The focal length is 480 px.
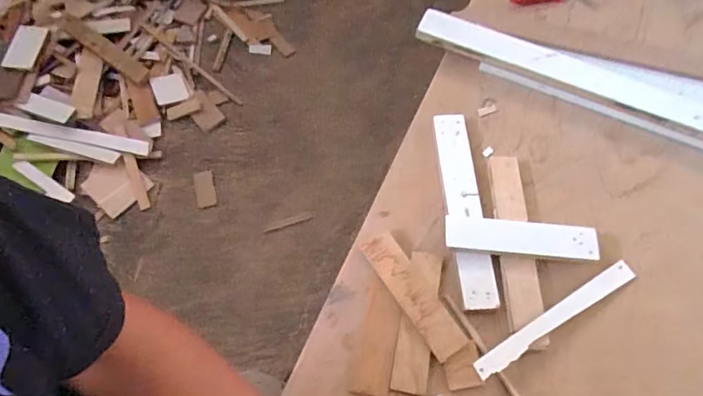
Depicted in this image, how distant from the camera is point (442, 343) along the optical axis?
59.2 cm

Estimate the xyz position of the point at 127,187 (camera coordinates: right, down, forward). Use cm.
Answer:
(-71.6, -3.4, 153.2)

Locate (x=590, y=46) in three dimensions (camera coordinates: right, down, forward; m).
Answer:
(0.393, -0.249, 0.788)

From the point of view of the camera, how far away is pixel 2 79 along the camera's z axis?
64.03 inches

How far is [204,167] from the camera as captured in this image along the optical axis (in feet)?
5.082

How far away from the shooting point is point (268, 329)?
1.369 metres

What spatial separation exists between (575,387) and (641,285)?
0.167m

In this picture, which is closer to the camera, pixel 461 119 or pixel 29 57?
pixel 461 119

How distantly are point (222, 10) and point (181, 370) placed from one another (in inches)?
66.90

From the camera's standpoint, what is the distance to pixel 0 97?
1.604 metres

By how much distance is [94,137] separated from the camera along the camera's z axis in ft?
5.108

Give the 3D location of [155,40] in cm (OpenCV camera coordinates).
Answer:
(-71.8, -57.6, 175.5)

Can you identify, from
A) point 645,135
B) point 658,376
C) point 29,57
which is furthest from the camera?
point 29,57

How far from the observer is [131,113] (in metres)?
1.577

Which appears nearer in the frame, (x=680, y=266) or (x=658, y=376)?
(x=658, y=376)

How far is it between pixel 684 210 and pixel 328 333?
1.730 feet

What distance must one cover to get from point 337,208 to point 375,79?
439 mm

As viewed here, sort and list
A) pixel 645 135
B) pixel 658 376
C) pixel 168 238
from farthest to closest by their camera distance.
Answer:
pixel 168 238, pixel 645 135, pixel 658 376

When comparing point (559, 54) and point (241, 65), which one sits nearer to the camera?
point (559, 54)

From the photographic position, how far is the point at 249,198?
151.6 cm

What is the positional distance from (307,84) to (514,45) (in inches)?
40.24

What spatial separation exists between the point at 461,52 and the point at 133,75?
4.352 feet

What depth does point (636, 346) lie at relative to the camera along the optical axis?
59.7 centimetres
